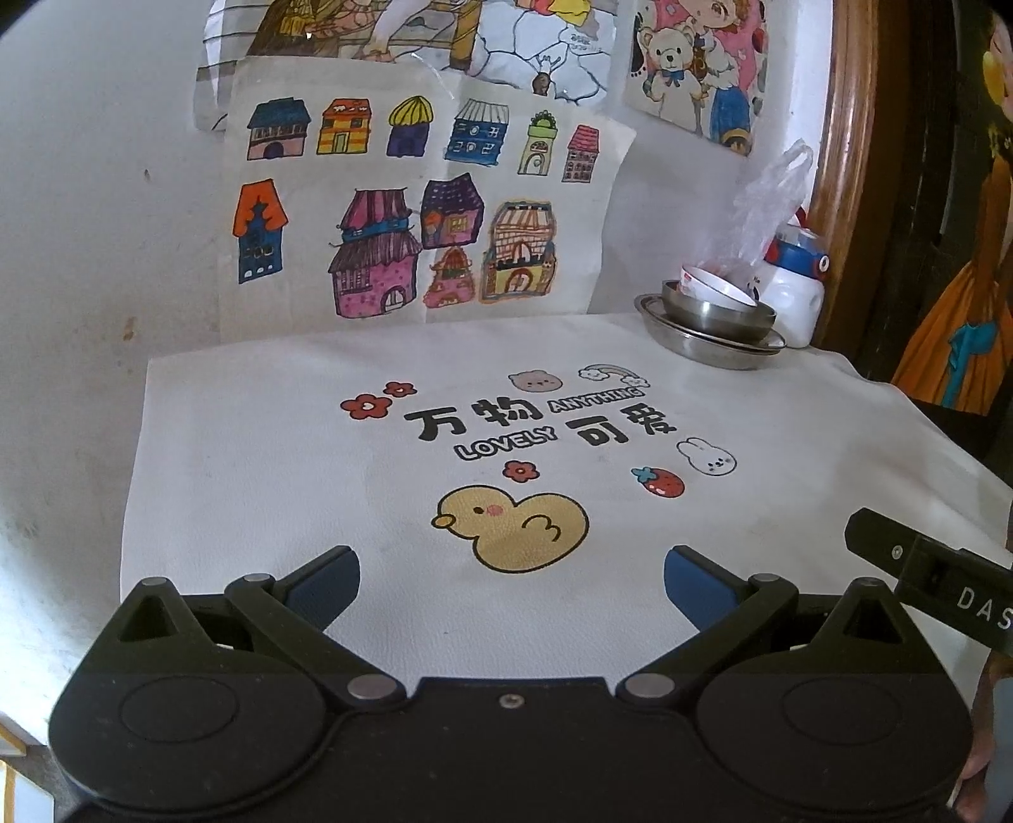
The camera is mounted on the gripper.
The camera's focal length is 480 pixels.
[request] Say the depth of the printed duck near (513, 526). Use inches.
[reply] Roughly 8.6 inches.
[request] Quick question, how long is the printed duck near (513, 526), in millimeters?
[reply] Roughly 72 millimeters.
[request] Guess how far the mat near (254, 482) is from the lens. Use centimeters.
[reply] Roughly 21.5 centimeters.
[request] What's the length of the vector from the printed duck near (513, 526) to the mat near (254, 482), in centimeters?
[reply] Roughly 13.2 centimeters.
